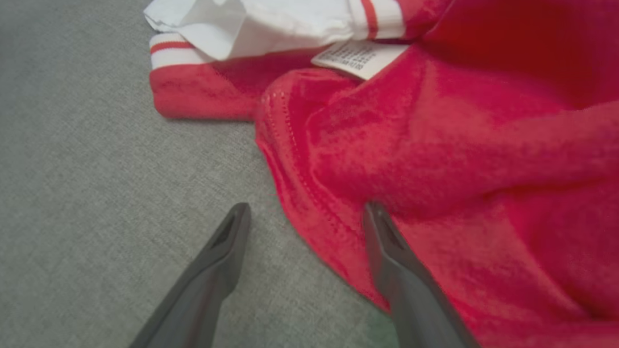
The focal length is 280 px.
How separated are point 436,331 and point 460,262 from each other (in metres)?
0.034

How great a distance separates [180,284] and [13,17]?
279mm

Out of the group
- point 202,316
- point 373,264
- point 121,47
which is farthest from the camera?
point 121,47

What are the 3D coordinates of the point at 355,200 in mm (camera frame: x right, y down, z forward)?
(17, 10, 103)

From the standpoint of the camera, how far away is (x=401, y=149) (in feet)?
0.315

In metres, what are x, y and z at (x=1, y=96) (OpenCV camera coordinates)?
(-0.184, -0.046, 0.155)

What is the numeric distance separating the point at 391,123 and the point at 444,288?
59mm

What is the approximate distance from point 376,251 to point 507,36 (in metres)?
0.079

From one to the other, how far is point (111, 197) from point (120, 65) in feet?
0.279

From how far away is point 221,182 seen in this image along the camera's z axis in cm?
11.5

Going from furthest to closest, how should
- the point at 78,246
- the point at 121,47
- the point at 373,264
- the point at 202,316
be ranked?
the point at 121,47, the point at 78,246, the point at 373,264, the point at 202,316

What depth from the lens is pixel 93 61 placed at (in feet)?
0.529

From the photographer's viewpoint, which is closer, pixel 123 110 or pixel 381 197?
pixel 381 197

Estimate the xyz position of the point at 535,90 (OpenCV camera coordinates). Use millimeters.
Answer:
(74, -27, 92)

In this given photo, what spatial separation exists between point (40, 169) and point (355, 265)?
0.153 meters

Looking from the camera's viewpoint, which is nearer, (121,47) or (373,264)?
(373,264)

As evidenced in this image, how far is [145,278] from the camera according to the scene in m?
0.100

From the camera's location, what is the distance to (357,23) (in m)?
0.105

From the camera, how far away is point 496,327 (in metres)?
0.081

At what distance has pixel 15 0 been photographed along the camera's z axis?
217 mm

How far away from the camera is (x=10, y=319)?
0.097m

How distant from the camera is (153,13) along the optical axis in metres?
0.169

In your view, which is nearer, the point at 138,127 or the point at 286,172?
the point at 286,172
